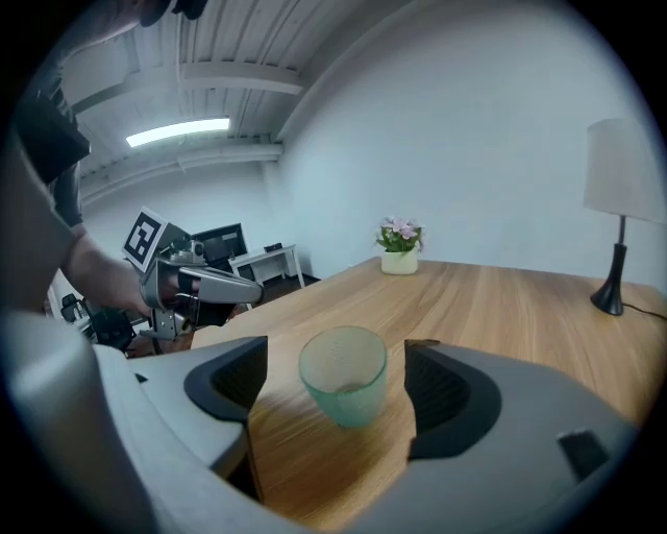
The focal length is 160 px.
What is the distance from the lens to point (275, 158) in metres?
2.138

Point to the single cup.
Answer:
(345, 374)

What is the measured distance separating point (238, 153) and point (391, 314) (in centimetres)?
251.2

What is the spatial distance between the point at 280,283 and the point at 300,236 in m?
1.018

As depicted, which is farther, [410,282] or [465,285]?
[410,282]

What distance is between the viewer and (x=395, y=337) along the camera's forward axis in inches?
8.83

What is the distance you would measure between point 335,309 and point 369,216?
1079 mm

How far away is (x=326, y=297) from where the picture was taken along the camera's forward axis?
411 mm

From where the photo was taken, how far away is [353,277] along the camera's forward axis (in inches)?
19.98

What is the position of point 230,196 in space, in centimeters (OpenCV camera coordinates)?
(-168.1, -114.4, 224.8)

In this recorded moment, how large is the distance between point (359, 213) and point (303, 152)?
3.491ft

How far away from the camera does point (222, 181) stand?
211.7cm

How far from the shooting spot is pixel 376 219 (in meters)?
1.208

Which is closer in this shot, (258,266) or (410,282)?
(410,282)

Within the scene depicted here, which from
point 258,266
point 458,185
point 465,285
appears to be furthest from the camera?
point 258,266

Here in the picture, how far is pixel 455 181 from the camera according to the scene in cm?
67.2

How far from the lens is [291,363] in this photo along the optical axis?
21.8cm

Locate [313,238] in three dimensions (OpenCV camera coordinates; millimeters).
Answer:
(-253, -359, 2056)
